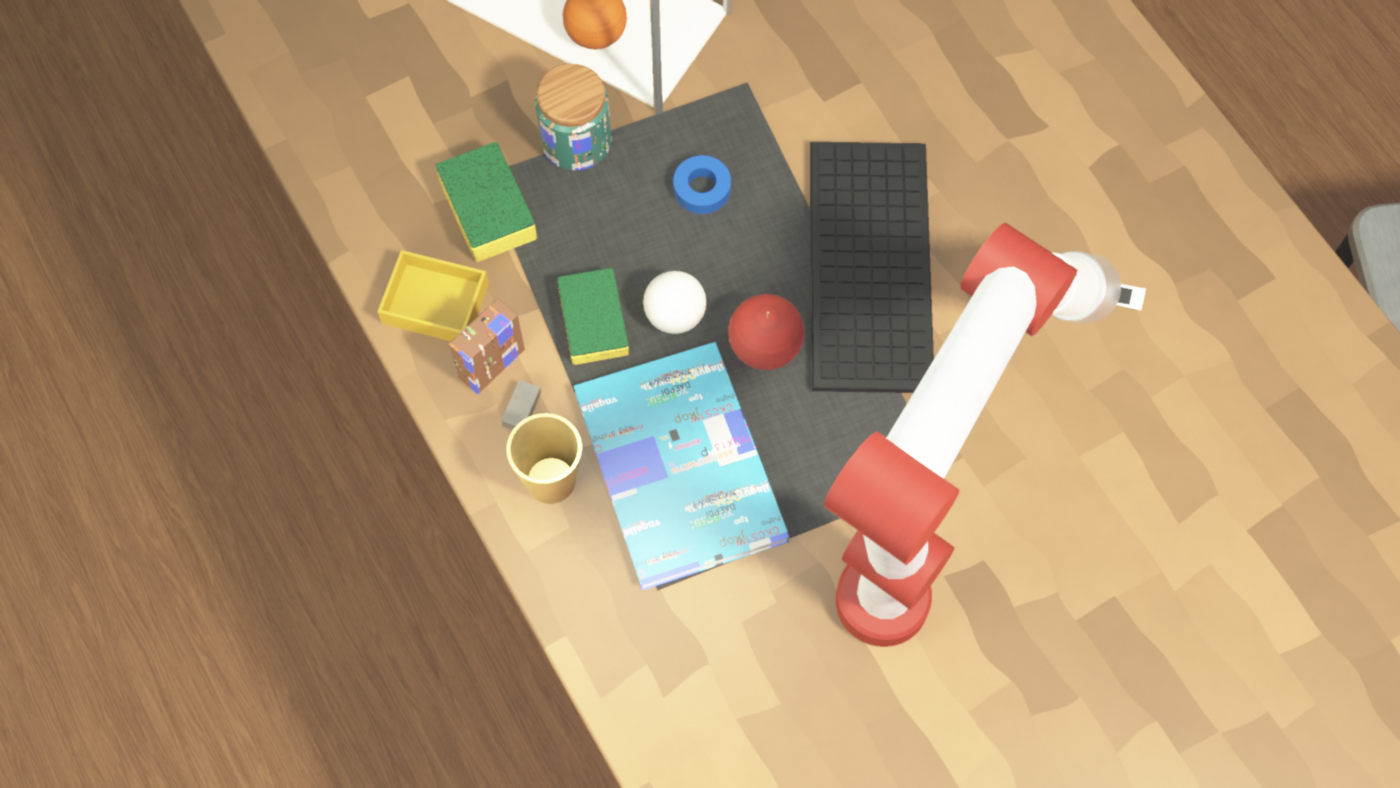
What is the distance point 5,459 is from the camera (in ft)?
8.971

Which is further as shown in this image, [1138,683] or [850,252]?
[850,252]

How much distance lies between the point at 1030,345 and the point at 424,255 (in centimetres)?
66.8

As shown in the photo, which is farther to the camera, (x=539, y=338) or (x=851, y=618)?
(x=539, y=338)

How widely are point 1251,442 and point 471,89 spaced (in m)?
0.948

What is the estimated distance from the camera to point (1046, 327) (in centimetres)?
196.5

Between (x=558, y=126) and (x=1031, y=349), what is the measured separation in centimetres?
56.3

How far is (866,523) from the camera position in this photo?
1.395m

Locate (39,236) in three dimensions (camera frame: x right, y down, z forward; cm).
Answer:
(-104.9, -25.0, 288.2)

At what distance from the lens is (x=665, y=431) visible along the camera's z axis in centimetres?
189.6

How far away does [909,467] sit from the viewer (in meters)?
1.395

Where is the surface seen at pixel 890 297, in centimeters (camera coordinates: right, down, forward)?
(20.6, -10.4, 196.1)

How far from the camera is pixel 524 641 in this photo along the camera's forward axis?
2.626 m

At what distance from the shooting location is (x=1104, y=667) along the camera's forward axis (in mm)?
1818

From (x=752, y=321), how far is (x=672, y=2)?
456 mm

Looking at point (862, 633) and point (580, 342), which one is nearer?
point (862, 633)

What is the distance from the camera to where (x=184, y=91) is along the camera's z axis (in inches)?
117.66
